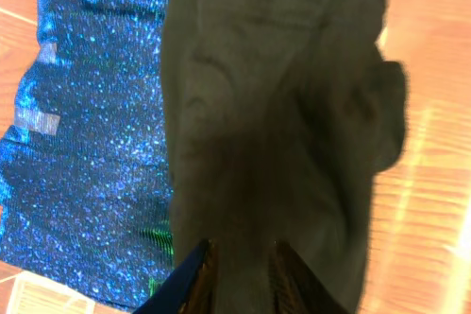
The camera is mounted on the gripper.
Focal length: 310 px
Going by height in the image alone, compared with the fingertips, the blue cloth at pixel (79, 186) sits higher.
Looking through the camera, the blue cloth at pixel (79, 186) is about 181 mm away.
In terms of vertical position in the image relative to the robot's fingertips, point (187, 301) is further down.
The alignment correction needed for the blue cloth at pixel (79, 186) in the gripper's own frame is 97 mm to the left and 28 mm down.
